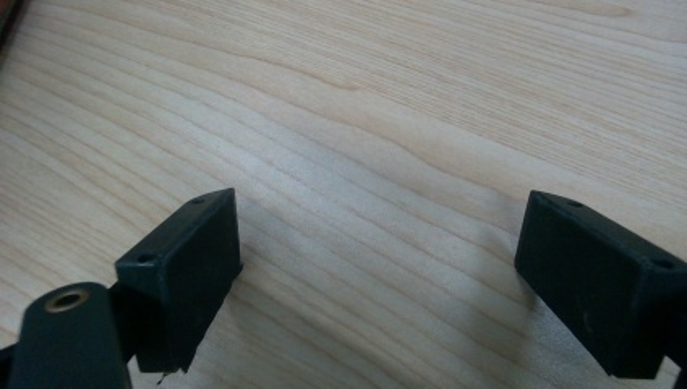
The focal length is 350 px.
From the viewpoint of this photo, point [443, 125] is 12 centimetres away.
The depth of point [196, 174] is 12 centimetres.
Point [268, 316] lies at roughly 10 centimetres from the camera.
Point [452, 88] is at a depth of 13 centimetres.
